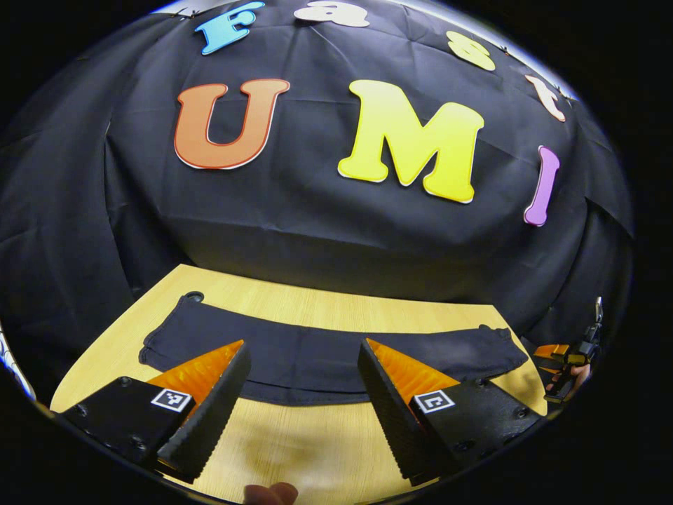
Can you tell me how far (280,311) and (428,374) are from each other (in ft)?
1.531

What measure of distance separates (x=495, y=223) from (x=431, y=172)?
0.253 m

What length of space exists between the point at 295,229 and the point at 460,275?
50.0cm

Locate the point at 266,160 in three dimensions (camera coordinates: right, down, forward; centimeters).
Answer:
(-15.3, -23.9, 45.1)

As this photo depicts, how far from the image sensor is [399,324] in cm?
54.4

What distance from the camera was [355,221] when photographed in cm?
51.8

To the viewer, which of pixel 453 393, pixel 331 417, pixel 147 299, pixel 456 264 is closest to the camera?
pixel 453 393

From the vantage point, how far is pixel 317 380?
33.3 cm

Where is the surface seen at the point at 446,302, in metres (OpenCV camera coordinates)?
(0.371, 0.184, 0.670)

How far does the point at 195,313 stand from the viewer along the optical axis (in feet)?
1.354

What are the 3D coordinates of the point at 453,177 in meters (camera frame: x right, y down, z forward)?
(0.285, -0.204, 0.460)

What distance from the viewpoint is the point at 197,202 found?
1.578 feet

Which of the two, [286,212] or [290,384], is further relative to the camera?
[286,212]

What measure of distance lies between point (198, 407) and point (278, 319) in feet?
1.462

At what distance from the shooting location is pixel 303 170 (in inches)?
18.30

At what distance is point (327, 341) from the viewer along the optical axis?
1.439 feet

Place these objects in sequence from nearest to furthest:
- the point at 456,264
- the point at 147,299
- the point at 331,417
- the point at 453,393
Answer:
the point at 453,393 < the point at 331,417 < the point at 147,299 < the point at 456,264

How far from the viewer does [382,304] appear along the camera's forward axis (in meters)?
0.619

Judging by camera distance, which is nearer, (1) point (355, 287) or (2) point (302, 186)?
(2) point (302, 186)

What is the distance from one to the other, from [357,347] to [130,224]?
80.4 cm

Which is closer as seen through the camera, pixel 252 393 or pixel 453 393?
pixel 453 393

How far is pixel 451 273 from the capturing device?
596 mm

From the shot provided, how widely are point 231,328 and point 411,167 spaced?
0.559 metres
